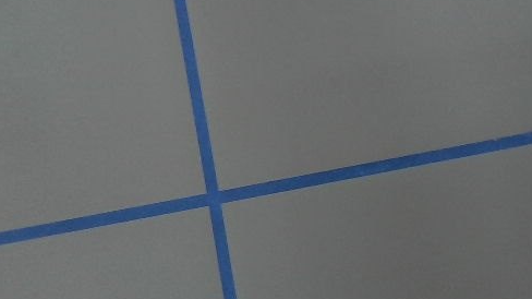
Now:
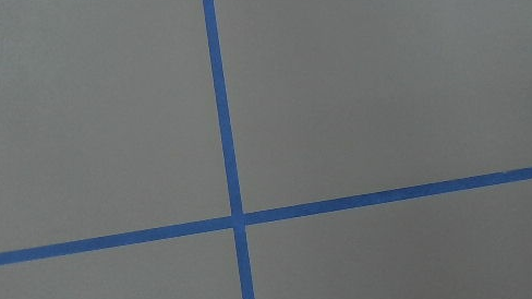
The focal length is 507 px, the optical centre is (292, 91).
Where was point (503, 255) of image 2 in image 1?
[494, 226]
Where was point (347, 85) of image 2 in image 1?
[326, 51]
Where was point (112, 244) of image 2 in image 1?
[81, 228]
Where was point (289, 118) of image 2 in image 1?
[265, 88]
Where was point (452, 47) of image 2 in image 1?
[439, 7]
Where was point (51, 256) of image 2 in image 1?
[17, 242]
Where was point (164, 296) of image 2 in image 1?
[137, 279]
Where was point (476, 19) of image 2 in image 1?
out of view
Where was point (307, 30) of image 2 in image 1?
out of view
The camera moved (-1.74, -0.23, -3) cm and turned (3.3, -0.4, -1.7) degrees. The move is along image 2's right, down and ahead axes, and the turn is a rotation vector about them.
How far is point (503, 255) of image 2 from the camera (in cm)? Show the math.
Same point in image 1: (494, 226)
Lens distortion: small
With the camera's turn undone = (494, 226) rotated by (-3.3, 0.4, 1.7) degrees = (497, 264)
Parallax in y = 264 - 255 = 9 px, too small to triangulate
Depth by eye ≈ 43.0 cm
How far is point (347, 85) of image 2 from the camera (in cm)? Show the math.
Same point in image 1: (326, 51)
Lens distortion: small
With the camera's turn undone = (326, 51) rotated by (-3.3, 0.4, 1.7) degrees = (330, 81)
Parallax in x = 330 - 347 = -17 px
Pixels from centre = 330 - 292 = 38 px
Depth = (focal length × move right - pixels from centre × move ahead) / parallax = (507 × (-1.74) - 38 × (-3)) / (-17) = (-882.18 - (-114)) / (-17) = -768.18 / (-17) = 45.2 cm
